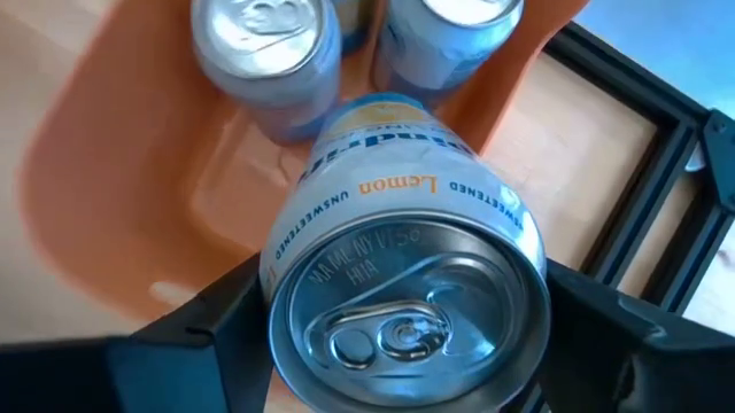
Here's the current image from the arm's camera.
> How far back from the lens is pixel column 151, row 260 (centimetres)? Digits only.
19.5
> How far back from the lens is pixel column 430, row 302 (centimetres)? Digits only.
7.8
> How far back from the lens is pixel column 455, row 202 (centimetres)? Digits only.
7.3
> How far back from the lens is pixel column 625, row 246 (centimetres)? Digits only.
28.0
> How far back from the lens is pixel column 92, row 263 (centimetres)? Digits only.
16.3
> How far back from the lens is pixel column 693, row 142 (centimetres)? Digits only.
27.6
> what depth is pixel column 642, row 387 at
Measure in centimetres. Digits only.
6.1
